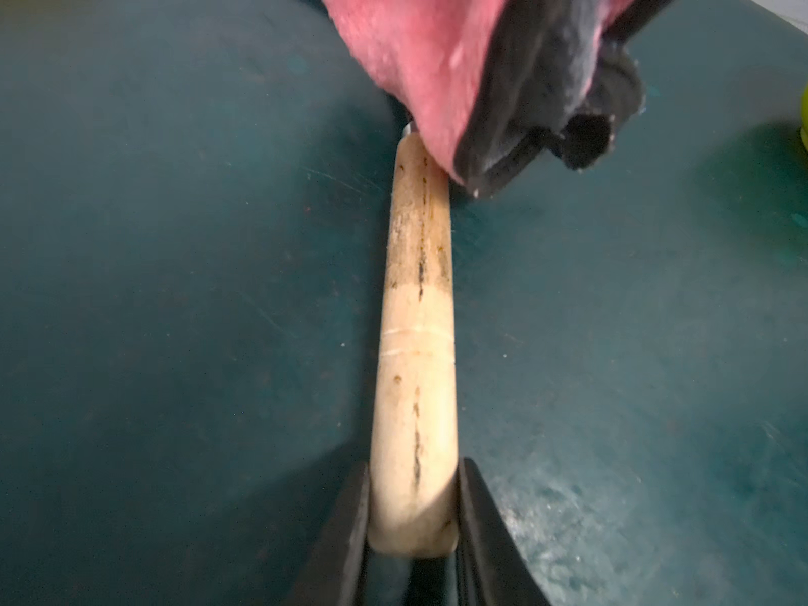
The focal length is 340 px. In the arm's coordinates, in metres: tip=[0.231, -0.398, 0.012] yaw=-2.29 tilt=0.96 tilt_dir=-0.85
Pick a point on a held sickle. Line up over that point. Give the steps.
Held sickle: pixel (417, 368)
Spot straight below the gripper: (411, 487)
Error right in the picture ≈ -0.003 m
Error up in the picture ≈ 0.026 m
Picture right, in the arm's axes = (cos(yaw), sin(yaw)) = (cos(-2.29), sin(-2.29)) = (-0.659, -0.752)
Picture up, in the arm's axes = (-sin(yaw), cos(yaw)) = (0.752, -0.659)
Move = error right × picture right + error up × picture up = -0.003 × (-0.659, -0.752) + 0.026 × (0.752, -0.659) = (0.022, -0.015) m
Target = tip + move = (0.231, -0.398) + (0.022, -0.015) = (0.253, -0.413) m
Length of the move = √(0.022² + (-0.015)²) = 0.027 m
Lined up before the move (within 0.02 m)? 0.027 ≥ 0.02, so no
